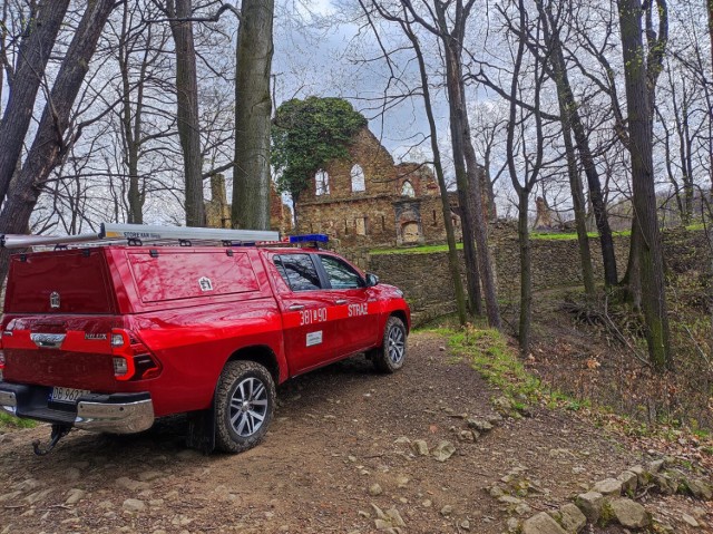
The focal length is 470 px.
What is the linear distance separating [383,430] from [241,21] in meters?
6.62

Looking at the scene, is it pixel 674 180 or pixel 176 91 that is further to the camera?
pixel 674 180

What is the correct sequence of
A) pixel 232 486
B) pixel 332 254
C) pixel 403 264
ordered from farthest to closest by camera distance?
pixel 403 264
pixel 332 254
pixel 232 486

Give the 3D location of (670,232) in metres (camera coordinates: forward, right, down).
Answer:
(16.09, 10.63, -1.17)

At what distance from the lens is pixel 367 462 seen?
4168 mm

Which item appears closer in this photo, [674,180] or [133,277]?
[133,277]

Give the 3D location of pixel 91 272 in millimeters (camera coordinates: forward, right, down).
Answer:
(3543, -1974, 42)

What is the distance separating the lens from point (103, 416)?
3.30m

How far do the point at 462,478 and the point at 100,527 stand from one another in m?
2.72

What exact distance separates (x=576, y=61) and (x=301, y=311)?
44.9 ft

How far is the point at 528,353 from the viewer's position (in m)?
12.2

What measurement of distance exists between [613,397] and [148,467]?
7.10 meters

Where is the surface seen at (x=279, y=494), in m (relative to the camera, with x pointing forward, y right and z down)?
(3.50, -0.57, 1.67)

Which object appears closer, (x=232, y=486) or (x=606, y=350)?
(x=232, y=486)

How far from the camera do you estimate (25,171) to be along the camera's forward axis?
5703 millimetres

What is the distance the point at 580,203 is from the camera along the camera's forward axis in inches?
673

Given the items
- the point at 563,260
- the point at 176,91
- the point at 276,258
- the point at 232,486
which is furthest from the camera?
the point at 563,260

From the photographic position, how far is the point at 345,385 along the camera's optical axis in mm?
6227

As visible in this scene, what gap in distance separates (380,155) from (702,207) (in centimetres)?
2099

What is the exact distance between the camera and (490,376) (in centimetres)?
687

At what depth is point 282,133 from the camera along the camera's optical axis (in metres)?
28.9

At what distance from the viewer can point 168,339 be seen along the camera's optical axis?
3.52 m

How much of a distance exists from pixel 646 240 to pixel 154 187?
30.1 ft
